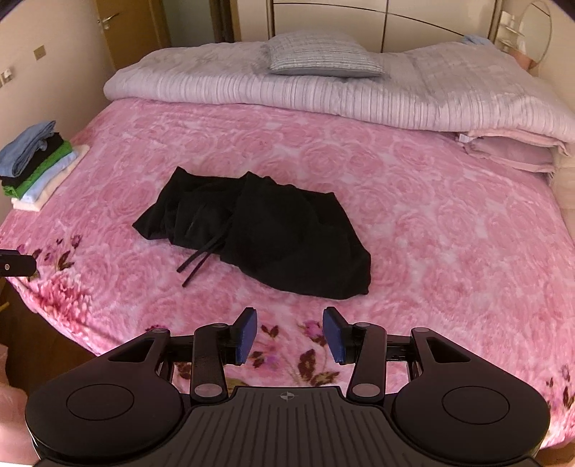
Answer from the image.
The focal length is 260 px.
What's the depth of the surface at (400, 372) in this frame? 33.3 cm
Which object, the surface at (461, 295) or the surface at (196, 427), has more distance to the camera? The surface at (461, 295)
Is the surface at (103, 247) in excess of 20 cm from the lens? Answer yes or no. Yes
Please report how much more distance separates the camera from the surface at (163, 236) than from the surface at (369, 361). 46.3 cm
If I'm looking through this camera, how far away is the surface at (374, 221)? 55.2 cm
